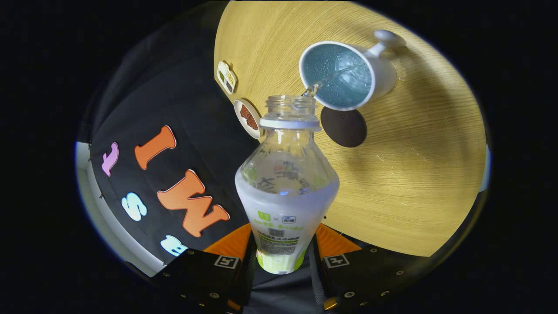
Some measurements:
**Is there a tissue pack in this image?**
no

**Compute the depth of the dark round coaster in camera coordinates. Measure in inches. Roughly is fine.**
10

